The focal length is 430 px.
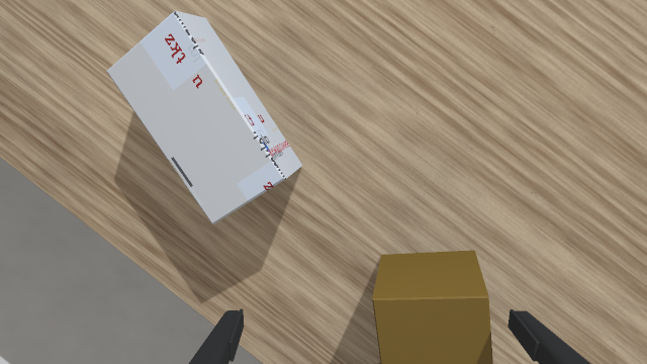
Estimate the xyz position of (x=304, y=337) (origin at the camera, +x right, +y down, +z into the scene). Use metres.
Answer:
(-0.008, 0.070, 0.191)

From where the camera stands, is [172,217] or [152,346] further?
[152,346]

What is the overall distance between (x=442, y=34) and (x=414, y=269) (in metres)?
0.084

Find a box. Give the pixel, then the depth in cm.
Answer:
(203, 114), 14.9 cm

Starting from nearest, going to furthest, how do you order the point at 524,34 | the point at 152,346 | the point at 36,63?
the point at 524,34 < the point at 36,63 < the point at 152,346

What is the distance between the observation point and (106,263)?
2.156 feet

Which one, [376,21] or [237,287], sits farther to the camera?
[237,287]

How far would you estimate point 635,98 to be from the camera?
141mm

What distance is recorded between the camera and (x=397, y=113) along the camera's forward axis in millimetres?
158

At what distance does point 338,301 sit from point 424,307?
0.180ft

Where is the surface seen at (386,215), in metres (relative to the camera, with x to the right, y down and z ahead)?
(0.025, 0.013, 0.169)

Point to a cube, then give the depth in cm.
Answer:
(432, 309), 13.6 cm

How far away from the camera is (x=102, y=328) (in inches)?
22.37

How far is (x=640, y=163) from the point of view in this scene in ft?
0.476

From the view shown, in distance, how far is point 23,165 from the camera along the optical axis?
201 mm

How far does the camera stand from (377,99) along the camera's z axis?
0.520 feet

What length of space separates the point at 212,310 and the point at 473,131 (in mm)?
139

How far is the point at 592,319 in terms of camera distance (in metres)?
0.162

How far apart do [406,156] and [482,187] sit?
0.030 metres
